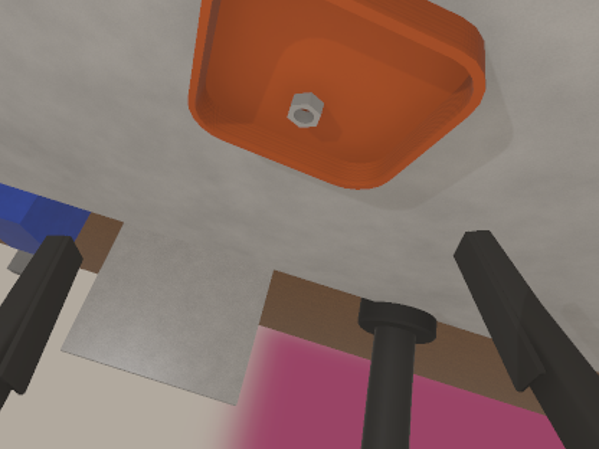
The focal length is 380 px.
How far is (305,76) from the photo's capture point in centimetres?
18.1

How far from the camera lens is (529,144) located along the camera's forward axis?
197mm

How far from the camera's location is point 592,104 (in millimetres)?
170

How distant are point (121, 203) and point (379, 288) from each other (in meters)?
0.288

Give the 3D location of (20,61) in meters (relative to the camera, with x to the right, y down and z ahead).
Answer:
(-0.175, -0.102, 0.215)

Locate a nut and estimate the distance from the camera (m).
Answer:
[304, 115], 0.200 m

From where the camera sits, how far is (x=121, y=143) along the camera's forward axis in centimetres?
27.5

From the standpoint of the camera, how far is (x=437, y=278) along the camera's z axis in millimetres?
363

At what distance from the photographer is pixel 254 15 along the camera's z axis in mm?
156

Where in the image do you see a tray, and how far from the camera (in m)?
[330,61], 0.170 m

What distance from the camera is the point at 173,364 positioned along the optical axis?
146.3 cm

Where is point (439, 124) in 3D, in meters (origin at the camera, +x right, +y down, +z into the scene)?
(0.062, -0.045, 0.174)

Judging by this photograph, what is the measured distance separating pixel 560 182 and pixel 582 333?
25.6cm

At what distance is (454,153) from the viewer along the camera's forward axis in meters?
0.212
